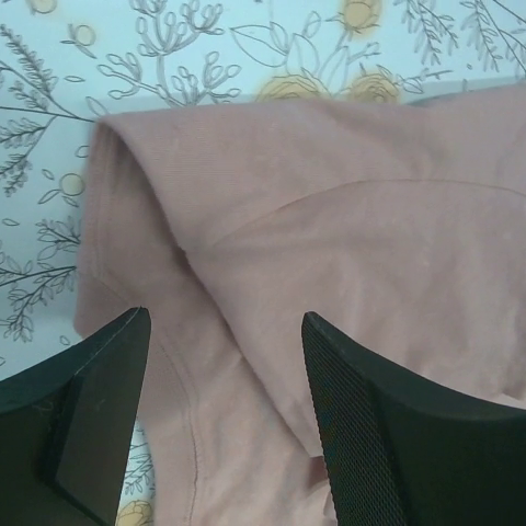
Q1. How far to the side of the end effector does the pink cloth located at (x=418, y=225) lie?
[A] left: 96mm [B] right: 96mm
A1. B

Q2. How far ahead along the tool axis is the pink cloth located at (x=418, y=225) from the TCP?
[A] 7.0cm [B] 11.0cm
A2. A

